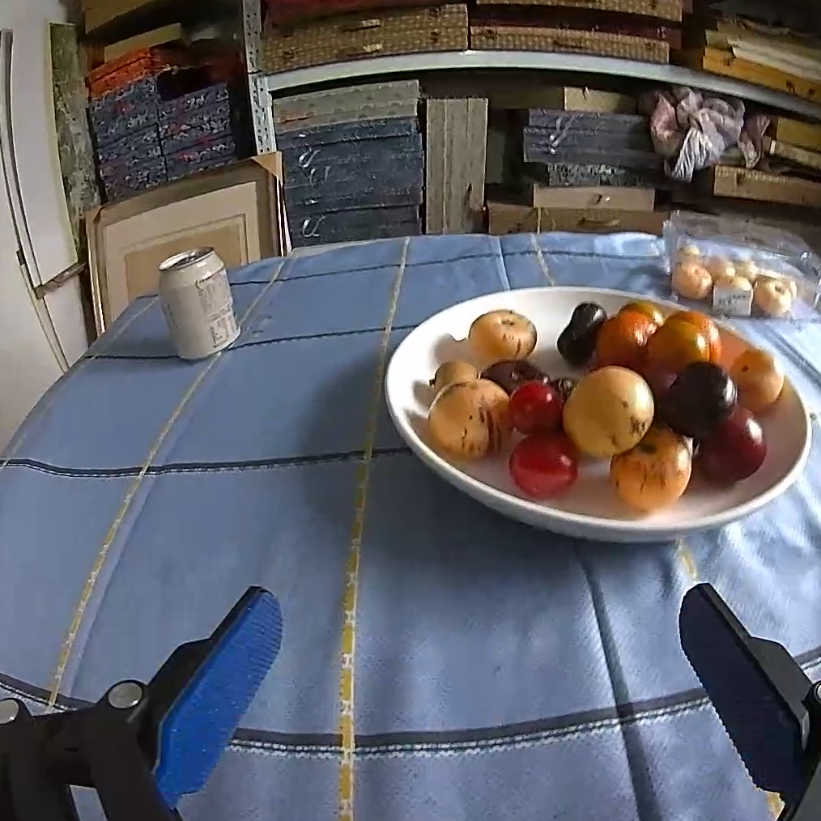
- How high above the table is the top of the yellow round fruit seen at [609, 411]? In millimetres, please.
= 66
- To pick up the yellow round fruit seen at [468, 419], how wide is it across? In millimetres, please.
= 41
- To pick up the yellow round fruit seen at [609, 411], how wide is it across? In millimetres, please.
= 44
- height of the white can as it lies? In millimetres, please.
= 86
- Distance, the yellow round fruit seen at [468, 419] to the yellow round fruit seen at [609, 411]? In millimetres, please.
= 71
